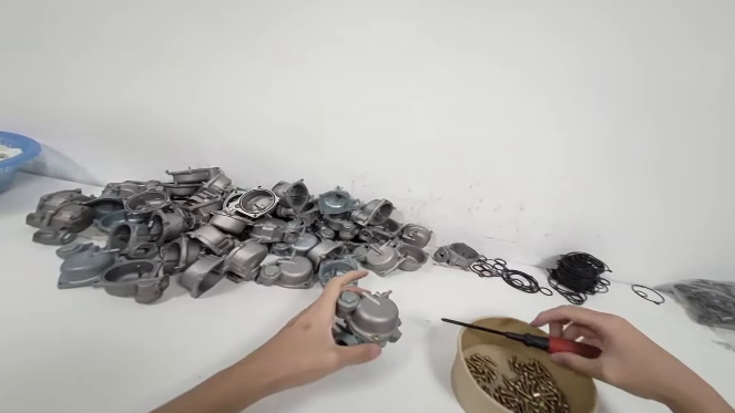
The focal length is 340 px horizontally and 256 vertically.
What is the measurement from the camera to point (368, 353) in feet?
1.282

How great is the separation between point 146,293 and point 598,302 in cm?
68.9

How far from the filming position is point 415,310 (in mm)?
552

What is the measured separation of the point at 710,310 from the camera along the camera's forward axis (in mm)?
636

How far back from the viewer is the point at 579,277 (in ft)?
2.117

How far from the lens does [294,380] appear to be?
0.341 m

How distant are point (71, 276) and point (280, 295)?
0.248 m

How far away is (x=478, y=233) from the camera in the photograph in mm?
687

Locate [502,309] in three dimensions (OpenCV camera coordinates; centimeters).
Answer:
(21.5, 20.1, 58.0)

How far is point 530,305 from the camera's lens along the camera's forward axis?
600 millimetres

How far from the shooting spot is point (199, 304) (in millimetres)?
491

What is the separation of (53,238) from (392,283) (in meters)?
0.486

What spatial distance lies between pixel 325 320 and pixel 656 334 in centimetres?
55.6

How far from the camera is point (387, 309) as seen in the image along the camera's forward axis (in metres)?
0.422

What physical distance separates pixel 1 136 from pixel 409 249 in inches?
30.41

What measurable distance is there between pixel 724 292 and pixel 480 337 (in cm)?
54.4

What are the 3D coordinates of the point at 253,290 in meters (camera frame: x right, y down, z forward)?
(-0.148, 0.138, 0.525)

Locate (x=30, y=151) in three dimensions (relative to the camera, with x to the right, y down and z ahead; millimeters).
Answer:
(-572, -134, 627)
